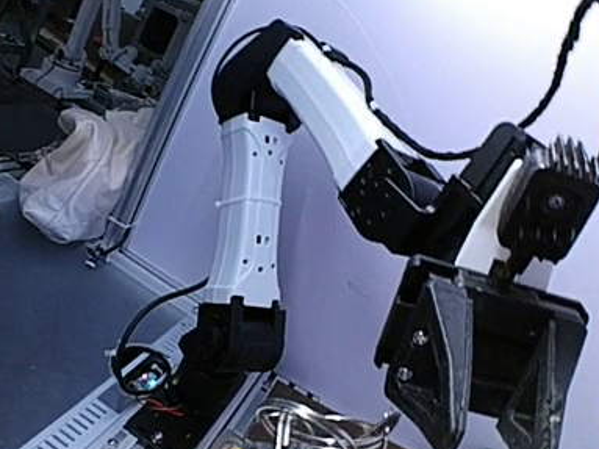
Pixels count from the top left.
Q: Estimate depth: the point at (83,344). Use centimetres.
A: approximately 56 cm
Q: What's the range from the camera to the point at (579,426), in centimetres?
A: approximately 69 cm
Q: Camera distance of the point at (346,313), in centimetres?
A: approximately 73 cm
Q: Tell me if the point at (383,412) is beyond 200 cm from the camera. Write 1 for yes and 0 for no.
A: 0
